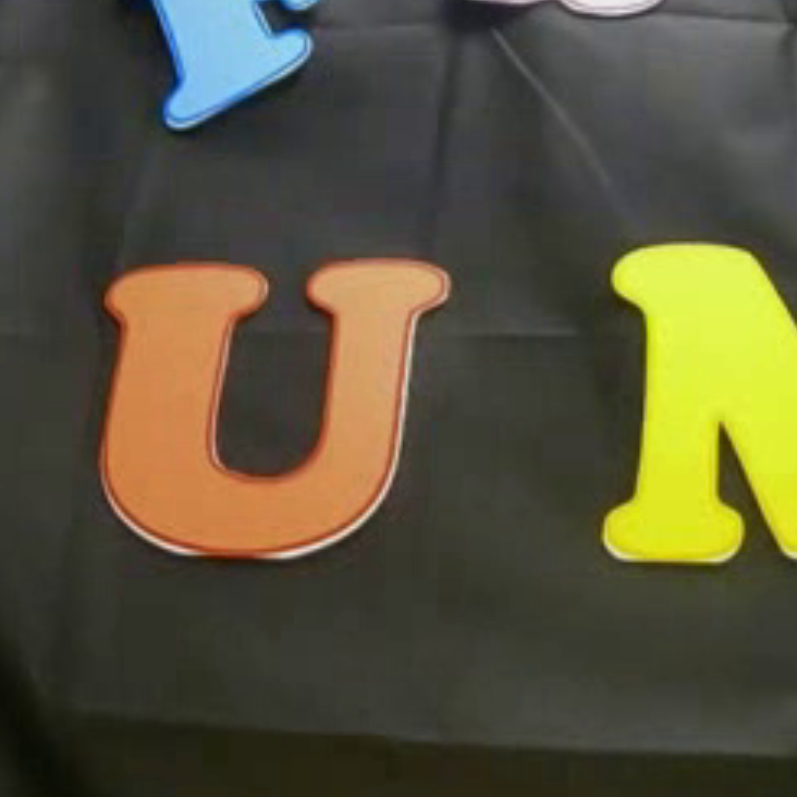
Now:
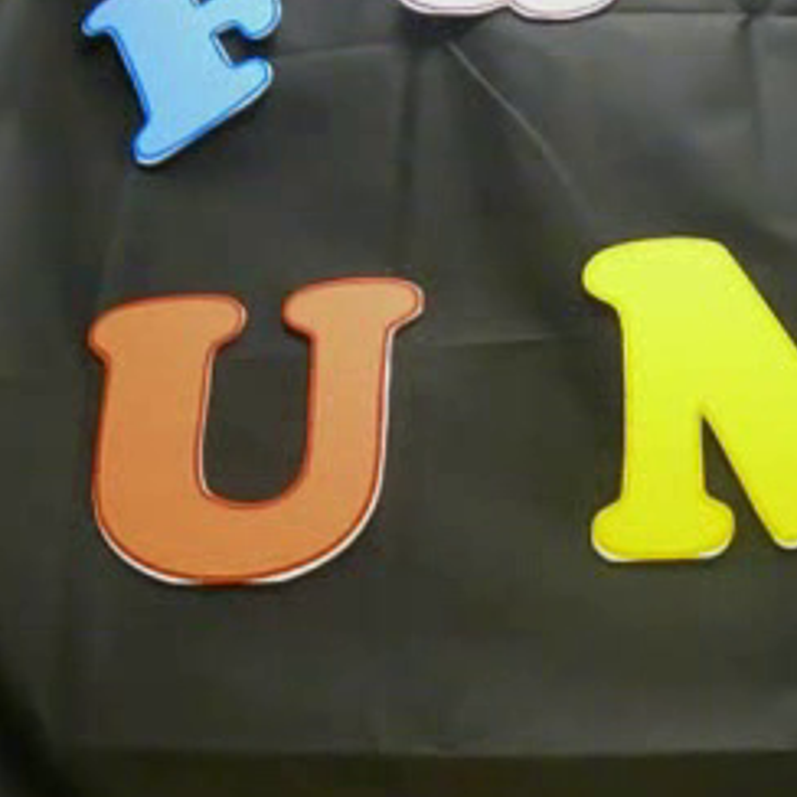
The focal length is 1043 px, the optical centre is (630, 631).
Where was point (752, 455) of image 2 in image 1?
[767, 465]
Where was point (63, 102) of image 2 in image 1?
[95, 60]
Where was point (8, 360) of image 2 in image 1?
[21, 317]
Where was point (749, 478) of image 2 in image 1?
[762, 487]
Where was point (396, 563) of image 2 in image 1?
[405, 548]
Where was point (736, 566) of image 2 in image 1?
[742, 573]
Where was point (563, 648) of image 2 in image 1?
[565, 642]
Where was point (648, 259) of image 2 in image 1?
[677, 263]
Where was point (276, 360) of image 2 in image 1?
[295, 337]
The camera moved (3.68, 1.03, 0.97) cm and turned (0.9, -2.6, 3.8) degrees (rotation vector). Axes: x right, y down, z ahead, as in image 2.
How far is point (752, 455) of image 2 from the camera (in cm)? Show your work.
Same point in image 1: (767, 465)
Lens distortion: too large to triangulate
Depth ≈ 77.8 cm
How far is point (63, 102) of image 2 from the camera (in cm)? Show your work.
Same point in image 1: (95, 60)
Lens distortion: too large to triangulate
Depth ≈ 76.1 cm
